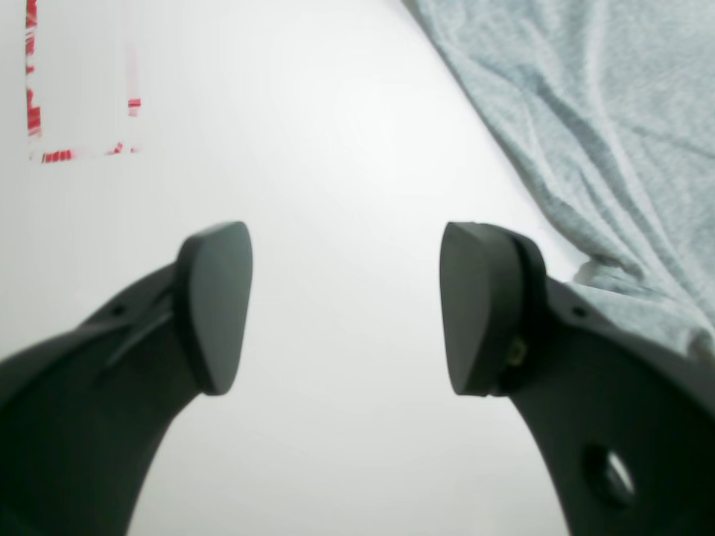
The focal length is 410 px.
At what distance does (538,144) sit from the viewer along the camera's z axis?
283 millimetres

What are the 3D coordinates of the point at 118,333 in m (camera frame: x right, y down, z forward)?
(-0.042, 0.012, 0.070)

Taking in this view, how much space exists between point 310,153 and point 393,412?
184mm

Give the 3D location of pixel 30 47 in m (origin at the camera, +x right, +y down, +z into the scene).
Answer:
(-0.246, -0.166, 0.301)

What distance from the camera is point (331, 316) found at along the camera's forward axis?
0.881 feet

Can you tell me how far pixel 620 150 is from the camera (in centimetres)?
27.7

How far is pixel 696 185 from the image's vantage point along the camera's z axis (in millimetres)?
273

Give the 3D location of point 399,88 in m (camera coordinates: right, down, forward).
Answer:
(0.030, -0.130, 0.294)

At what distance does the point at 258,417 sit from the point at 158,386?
196mm

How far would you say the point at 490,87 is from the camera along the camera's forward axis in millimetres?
291

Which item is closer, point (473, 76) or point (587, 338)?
point (587, 338)

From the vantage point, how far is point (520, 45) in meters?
0.295

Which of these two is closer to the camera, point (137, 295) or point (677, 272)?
point (137, 295)

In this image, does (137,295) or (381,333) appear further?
(381,333)

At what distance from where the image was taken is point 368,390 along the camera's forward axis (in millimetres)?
262

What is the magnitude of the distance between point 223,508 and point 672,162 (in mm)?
373

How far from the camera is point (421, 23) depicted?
307 millimetres

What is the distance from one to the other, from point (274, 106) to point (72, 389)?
26.7 cm

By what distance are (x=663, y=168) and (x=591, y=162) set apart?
0.048m

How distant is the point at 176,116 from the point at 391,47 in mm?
164

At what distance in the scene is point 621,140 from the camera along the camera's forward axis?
0.280m
